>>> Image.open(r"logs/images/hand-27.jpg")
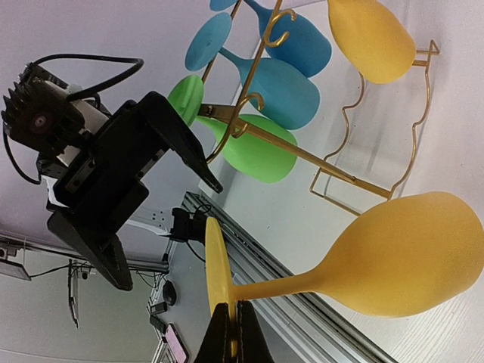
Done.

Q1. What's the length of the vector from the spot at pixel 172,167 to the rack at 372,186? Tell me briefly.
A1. Looks like 25.8 inches.

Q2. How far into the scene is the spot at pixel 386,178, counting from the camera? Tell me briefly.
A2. Close to 15.5 inches.

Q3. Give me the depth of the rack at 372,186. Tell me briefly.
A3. 14.8 inches from the camera.

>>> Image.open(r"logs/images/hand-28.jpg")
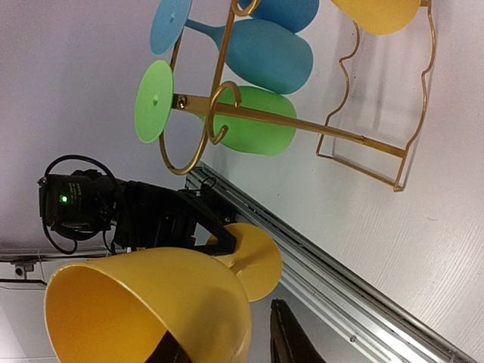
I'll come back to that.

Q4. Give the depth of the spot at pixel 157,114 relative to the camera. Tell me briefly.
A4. Around 8.4 inches.

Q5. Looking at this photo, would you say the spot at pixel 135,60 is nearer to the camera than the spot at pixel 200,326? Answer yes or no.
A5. no

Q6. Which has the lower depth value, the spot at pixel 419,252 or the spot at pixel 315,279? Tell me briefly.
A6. Should be the spot at pixel 419,252.

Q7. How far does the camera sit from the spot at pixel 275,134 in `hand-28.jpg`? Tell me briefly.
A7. Roughly 11.8 inches from the viewpoint.

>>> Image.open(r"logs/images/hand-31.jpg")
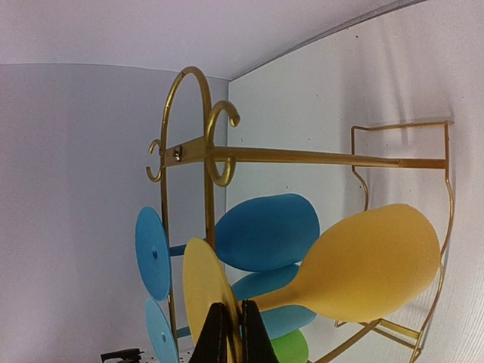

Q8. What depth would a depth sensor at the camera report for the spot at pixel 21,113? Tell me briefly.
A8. Approximately 20.7 inches.

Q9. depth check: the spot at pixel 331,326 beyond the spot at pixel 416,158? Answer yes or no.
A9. yes

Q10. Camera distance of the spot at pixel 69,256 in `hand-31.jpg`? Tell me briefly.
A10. 24.1 inches from the camera.

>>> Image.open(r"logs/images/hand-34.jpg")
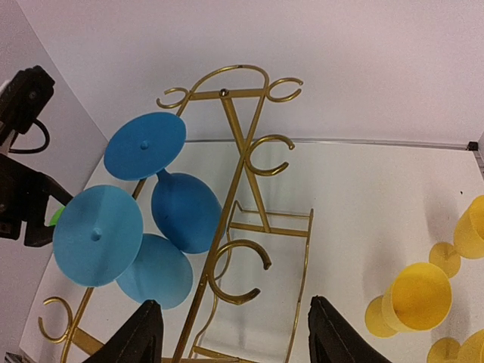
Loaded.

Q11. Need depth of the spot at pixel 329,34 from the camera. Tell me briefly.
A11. The depth is 16.3 inches.

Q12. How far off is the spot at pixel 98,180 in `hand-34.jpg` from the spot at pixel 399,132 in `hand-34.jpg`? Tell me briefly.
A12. About 33.6 inches.

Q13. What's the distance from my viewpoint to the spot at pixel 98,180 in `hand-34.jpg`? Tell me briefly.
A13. Depth: 28.5 inches.

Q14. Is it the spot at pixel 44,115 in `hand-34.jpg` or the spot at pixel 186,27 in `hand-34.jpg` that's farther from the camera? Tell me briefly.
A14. The spot at pixel 44,115 in `hand-34.jpg` lies farther out.

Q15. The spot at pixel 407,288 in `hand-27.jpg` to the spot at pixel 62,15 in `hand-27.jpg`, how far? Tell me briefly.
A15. It comes to 35.6 inches.

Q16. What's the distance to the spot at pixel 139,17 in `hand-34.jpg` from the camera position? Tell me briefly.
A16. It's roughly 17.5 inches from the lens.

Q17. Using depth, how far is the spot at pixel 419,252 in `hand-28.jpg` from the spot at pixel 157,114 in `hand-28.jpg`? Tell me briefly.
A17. About 15.4 inches apart.

